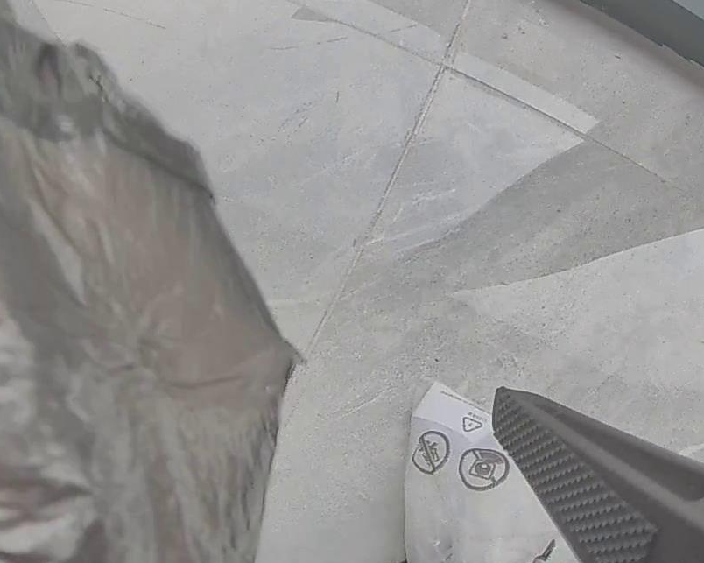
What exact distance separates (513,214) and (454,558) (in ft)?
0.67

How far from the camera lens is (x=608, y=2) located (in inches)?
12.33

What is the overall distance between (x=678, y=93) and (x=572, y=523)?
1.285 ft

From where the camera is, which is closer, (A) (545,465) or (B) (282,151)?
(A) (545,465)

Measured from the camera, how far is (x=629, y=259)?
0.31m

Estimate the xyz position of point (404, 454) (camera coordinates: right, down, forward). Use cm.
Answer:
(3.2, 10.4, 27.7)

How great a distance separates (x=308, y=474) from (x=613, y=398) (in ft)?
0.66

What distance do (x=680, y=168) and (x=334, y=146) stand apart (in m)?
0.28

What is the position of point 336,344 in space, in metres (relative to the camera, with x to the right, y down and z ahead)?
(-0.009, 0.038, 0.278)

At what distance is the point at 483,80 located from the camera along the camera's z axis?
30.6 cm

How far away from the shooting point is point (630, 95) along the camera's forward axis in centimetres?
32.1

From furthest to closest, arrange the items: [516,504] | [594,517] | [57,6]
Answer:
[57,6]
[516,504]
[594,517]

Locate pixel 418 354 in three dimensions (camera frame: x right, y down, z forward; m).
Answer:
(0.040, 0.044, 0.283)

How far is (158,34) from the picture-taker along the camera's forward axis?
0.28m

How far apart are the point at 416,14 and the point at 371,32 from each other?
0.04 metres

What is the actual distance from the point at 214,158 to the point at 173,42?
0.10 m

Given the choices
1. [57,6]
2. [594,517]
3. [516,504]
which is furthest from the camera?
[57,6]

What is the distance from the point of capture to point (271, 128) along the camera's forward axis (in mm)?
284

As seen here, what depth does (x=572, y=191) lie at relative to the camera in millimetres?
306

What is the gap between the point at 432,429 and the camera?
25.0 centimetres

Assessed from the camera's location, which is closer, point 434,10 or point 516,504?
point 516,504

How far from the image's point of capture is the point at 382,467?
27.5cm
